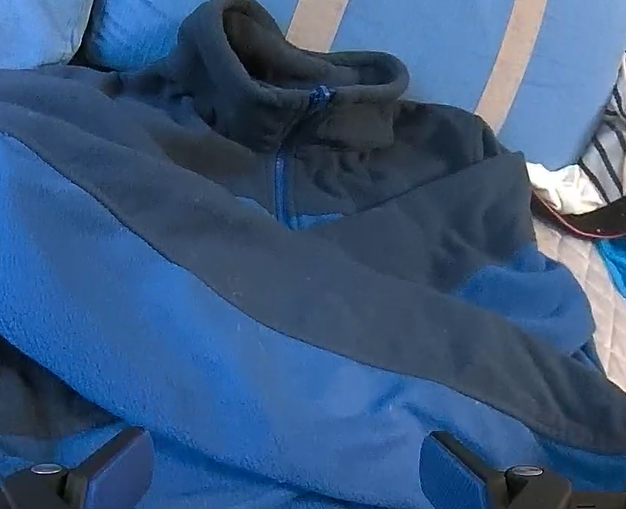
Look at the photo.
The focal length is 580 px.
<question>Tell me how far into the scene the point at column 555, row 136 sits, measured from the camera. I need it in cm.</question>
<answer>63.0cm</answer>
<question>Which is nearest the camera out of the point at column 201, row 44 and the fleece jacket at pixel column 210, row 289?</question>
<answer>The fleece jacket at pixel column 210, row 289</answer>
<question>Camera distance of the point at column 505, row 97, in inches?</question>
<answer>22.9in</answer>
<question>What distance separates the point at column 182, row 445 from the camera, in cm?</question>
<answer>23.1cm</answer>
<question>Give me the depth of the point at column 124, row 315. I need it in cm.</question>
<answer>24.6cm</answer>
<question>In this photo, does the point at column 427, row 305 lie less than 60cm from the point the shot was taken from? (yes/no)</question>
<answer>Yes</answer>
